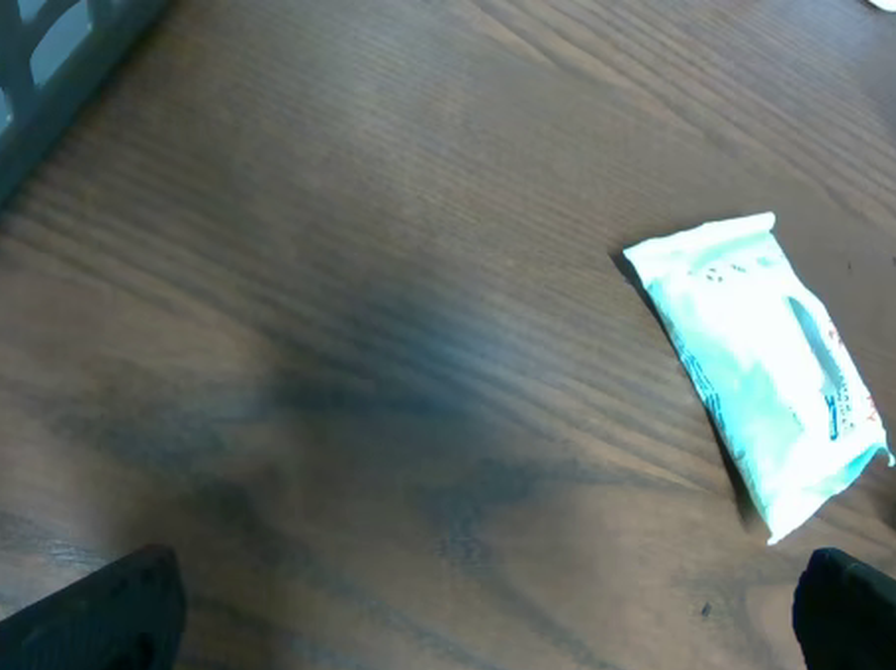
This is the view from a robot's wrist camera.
L/R of the white wipes pack w.r.t. gripper:
Right.
